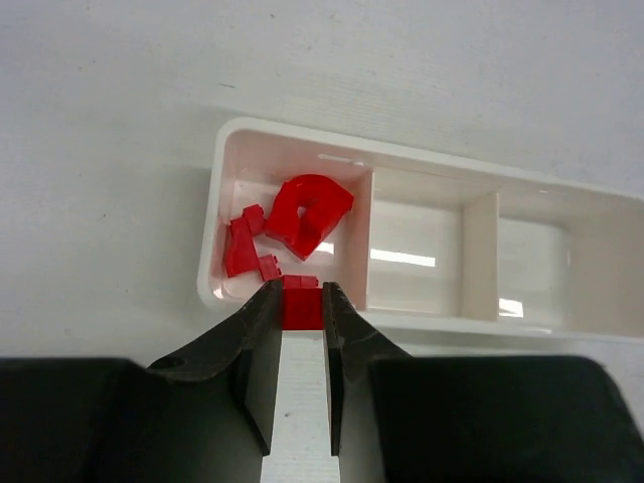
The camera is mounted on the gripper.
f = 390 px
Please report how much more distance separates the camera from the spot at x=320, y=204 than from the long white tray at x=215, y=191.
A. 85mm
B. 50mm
B.

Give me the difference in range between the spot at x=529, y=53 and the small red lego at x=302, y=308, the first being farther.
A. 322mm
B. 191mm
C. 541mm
B.

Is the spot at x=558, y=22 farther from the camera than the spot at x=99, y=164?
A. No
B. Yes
B.

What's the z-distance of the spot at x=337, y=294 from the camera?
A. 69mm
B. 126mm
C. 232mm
B.

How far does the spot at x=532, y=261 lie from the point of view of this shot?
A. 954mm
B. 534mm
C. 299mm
C.

